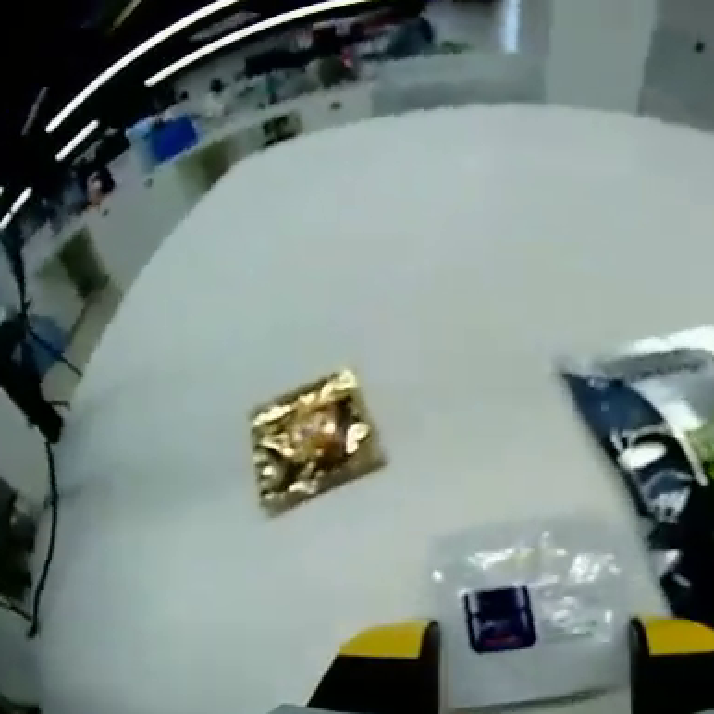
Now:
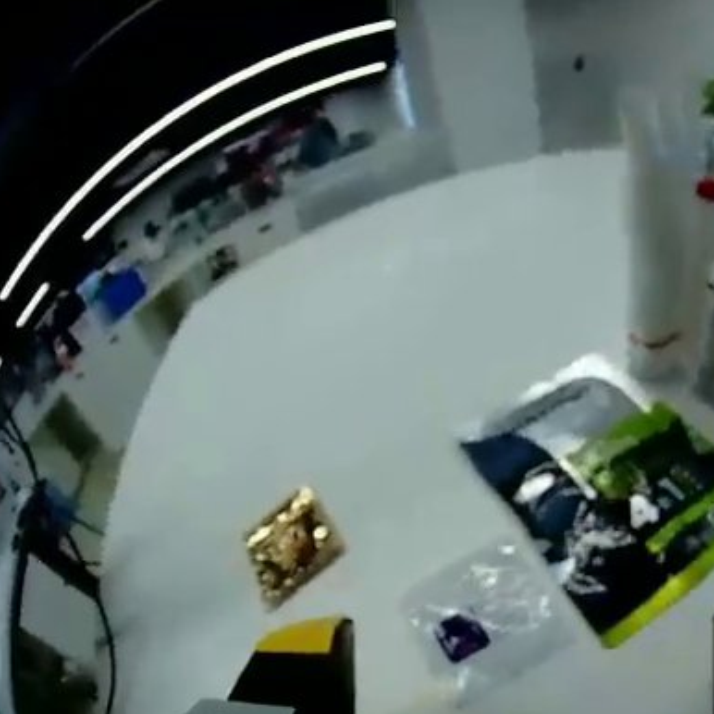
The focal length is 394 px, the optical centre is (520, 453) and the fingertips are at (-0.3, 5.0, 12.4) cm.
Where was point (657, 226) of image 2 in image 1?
out of view
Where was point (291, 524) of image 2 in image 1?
[319, 411]
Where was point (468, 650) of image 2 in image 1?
[502, 644]
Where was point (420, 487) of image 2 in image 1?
[497, 412]
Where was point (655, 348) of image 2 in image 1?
out of view
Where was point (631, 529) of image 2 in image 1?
out of view
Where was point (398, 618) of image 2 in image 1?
[425, 567]
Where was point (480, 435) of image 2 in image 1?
[587, 372]
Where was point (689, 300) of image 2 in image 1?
out of view
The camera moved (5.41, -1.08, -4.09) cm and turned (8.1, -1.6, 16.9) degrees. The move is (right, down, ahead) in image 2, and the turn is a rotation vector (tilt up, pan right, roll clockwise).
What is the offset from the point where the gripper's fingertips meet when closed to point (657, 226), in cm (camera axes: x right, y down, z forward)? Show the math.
Match in image 1: out of view, so can't triangulate
Depth: about 16.5 cm
Right of the camera: about 6.9 cm
Down from the camera: about -11.4 cm
Offset = (right, down, depth) - fingertips = (6.9, -11.4, 16.5) - (-0.3, 5.0, 12.4) = (7.2, -16.4, 4.1) cm
Would the fingertips close on that exact spot? no
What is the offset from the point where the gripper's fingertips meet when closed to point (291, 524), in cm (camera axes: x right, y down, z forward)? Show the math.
Match in image 1: (319, 411)
Lens distortion: too large to triangulate
Depth: about 22.1 cm
Right of the camera: about -14.8 cm
Down from the camera: about 4.6 cm
Offset = (right, down, depth) - fingertips = (-14.8, 4.6, 22.1) - (-0.3, 5.0, 12.4) = (-14.5, -0.4, 9.7) cm
Would the fingertips close on that exact spot? no
